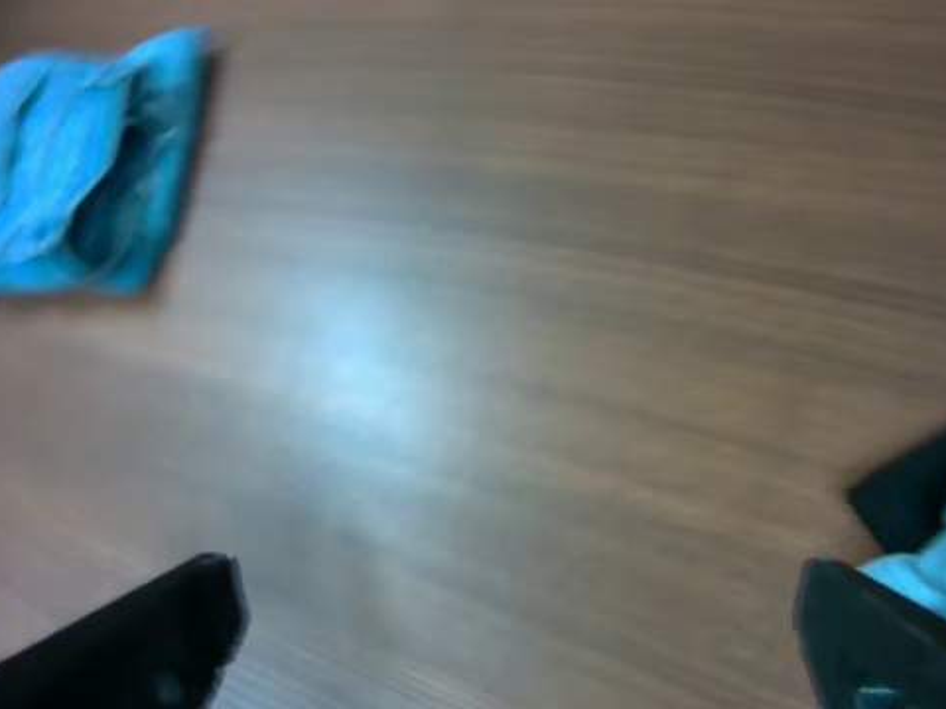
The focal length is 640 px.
Q: Is the black garment seen at (941, 473) on the gripper's right or left side?
A: right
Q: the depth at the black garment seen at (941, 473)? In centimeters, please.
A: about 32.0 cm
